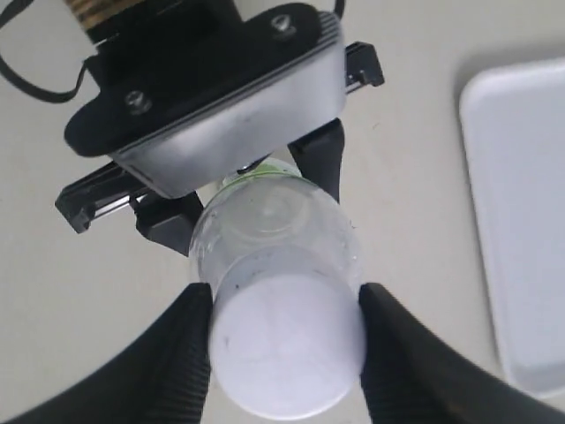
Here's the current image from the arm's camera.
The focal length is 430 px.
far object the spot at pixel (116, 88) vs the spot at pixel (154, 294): The spot at pixel (154, 294)
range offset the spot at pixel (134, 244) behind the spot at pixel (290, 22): 20 centimetres
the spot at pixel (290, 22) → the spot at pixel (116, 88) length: 5 centimetres
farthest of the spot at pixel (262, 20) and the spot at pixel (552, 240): The spot at pixel (552, 240)
